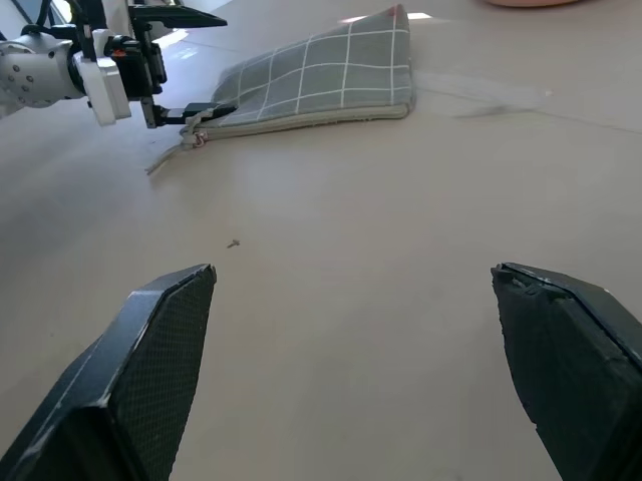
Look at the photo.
Estimate the camera's range to the surface at (x=187, y=222). In cm, please. Use a full sentence.
Answer:
The depth of the surface at (x=187, y=222) is 29.1cm.
Roughly how far is the surface at (x=187, y=222) from the surface at (x=150, y=318) in the actual scene, in cm? Use a full sentence.
Answer:
As the crow flies, the surface at (x=187, y=222) to the surface at (x=150, y=318) is 23.4cm.
Which is the more faraway one, the surface at (x=383, y=134) or the surface at (x=300, y=49)? Use a full sentence.
Answer:
Given the surface at (x=383, y=134) and the surface at (x=300, y=49), the farther one from the lens is the surface at (x=300, y=49).
